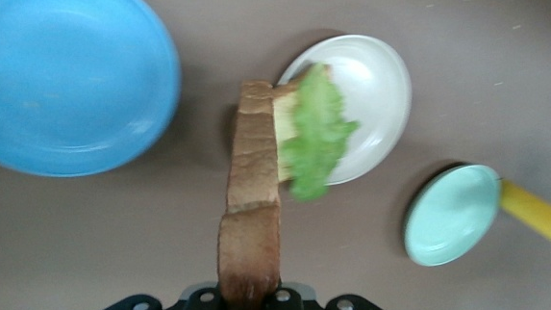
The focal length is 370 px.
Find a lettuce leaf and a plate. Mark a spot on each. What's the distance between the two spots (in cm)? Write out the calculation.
Lettuce leaf: at (311, 153), depth ≈ 43.4 cm
Plate: at (74, 66), depth ≈ 35.1 cm
Gap in the image plane ≈ 24.8 cm
Depth gap = 43.4 - 35.1 = 8.3 cm
Total distance = √(gap in the image plane² + depth gap²) = √(24.8² + 8.3²) = 26.2 cm
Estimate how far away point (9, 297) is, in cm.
41.6
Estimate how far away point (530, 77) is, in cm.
60.8
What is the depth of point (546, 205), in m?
0.598
